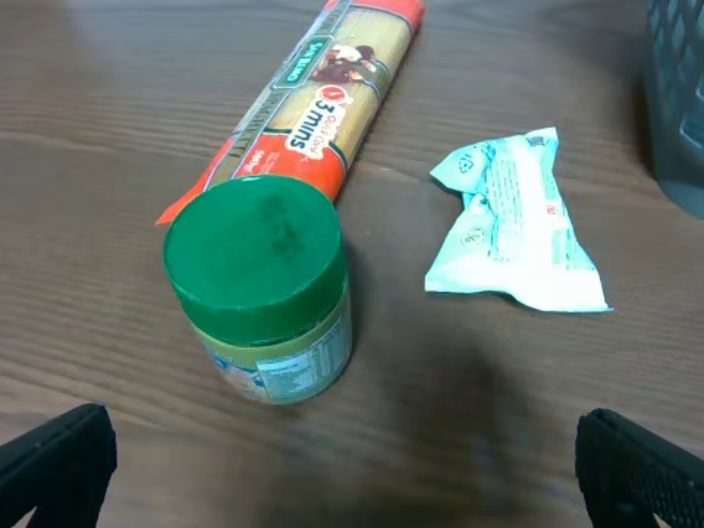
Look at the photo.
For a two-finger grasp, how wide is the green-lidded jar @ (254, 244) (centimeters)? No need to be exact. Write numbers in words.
Six centimetres.

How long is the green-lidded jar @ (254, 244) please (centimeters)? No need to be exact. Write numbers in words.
Ten centimetres.

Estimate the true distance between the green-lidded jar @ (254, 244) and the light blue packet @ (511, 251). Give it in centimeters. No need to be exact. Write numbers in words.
Twelve centimetres.

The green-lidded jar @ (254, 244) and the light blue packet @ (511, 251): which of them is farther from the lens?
The light blue packet.

